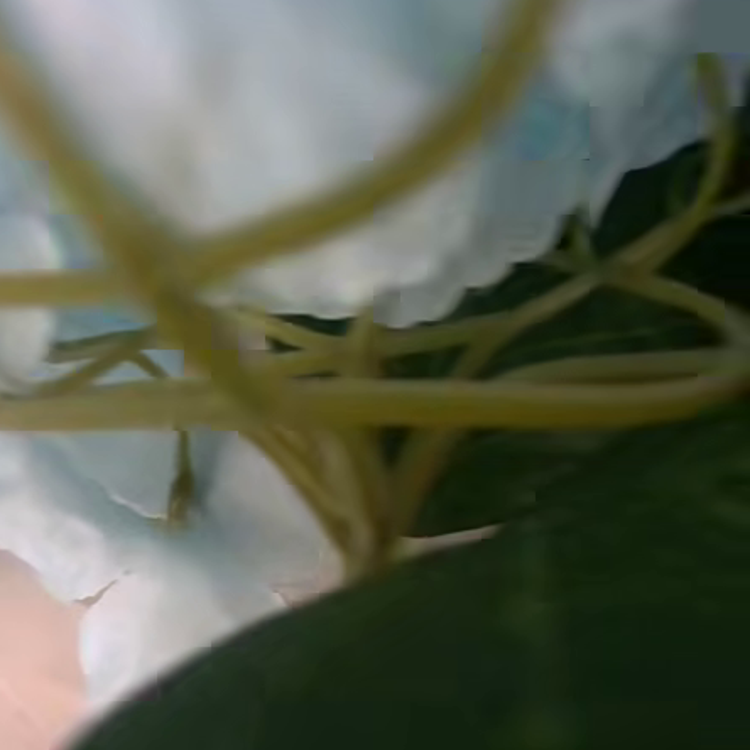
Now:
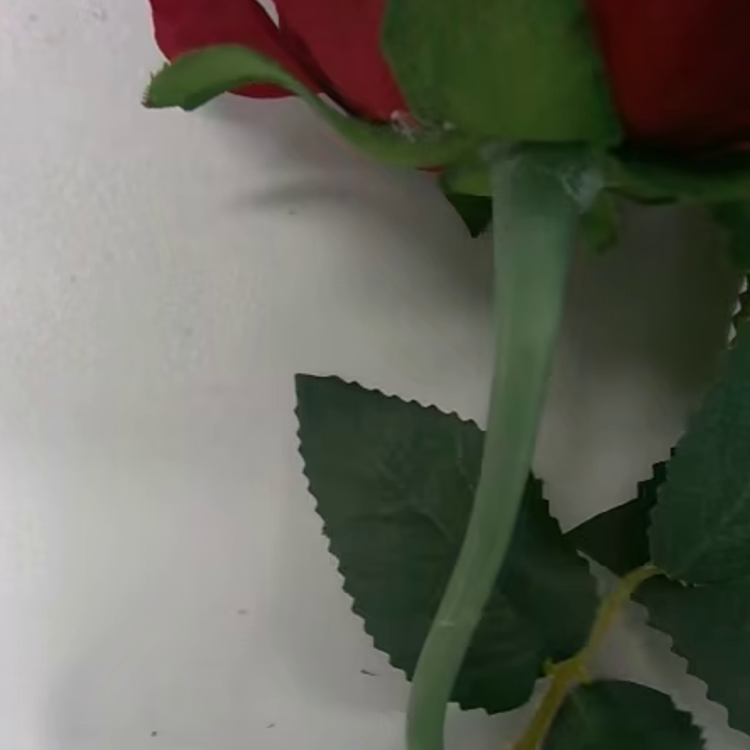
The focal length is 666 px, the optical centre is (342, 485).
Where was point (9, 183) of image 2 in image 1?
out of view
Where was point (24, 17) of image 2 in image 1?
out of view
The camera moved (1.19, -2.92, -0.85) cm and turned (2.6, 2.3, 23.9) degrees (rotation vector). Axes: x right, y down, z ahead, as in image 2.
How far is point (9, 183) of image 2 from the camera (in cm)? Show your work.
In image 1: out of view, so can't triangulate
Depth by eye ~ 9.6 cm
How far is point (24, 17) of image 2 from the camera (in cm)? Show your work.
In image 1: out of view, so can't triangulate
Depth by eye ~ 9.2 cm
